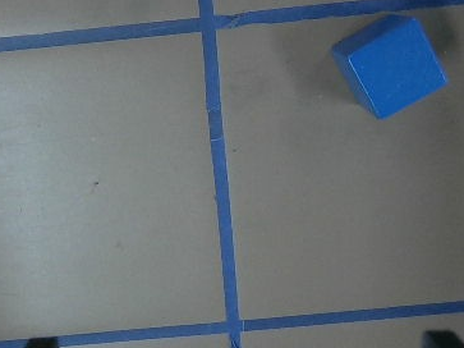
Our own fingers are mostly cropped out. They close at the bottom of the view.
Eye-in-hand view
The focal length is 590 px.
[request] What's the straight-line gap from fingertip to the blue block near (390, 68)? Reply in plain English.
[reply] Something like 260 millimetres.
